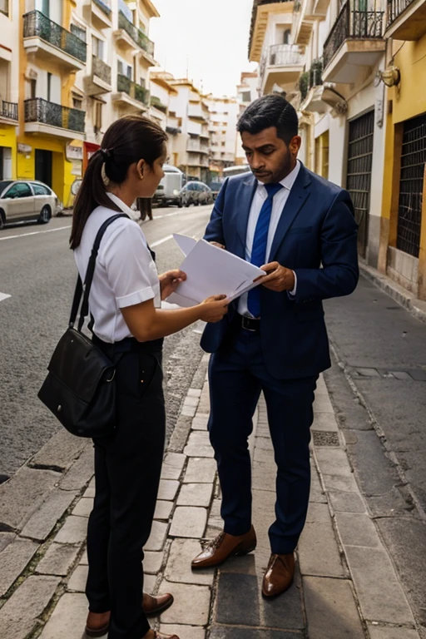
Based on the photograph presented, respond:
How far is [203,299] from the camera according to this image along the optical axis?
268 centimetres

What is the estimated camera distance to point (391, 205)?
12.9m

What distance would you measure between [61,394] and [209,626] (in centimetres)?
105

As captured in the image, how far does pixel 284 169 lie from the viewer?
2.79 metres

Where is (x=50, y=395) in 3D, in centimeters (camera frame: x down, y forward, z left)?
(26, 241, 56)

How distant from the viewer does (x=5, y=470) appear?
412cm

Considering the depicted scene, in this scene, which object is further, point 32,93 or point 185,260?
point 32,93

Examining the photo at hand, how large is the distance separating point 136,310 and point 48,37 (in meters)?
32.4

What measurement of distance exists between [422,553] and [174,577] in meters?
1.18

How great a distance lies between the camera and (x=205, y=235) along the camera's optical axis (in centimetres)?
318

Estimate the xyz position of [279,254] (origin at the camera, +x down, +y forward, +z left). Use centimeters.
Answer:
(-26, 279, -27)

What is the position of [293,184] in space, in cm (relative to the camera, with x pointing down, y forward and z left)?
(-55, 282, -32)

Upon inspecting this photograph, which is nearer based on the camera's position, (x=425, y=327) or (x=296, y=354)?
(x=296, y=354)

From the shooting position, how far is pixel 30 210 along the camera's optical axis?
875 inches

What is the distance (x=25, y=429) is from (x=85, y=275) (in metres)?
2.85

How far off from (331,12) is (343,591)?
20404 mm

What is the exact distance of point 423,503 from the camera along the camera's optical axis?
3.79 metres

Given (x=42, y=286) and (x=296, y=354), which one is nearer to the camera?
(x=296, y=354)

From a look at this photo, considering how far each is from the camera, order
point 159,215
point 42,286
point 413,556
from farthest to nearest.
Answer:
point 159,215 > point 42,286 > point 413,556

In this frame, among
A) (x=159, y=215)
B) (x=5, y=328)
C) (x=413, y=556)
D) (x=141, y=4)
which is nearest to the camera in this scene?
(x=413, y=556)

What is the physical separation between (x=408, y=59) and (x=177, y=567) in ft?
36.1

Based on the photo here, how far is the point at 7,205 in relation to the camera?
68.2 ft

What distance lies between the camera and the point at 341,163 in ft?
60.7
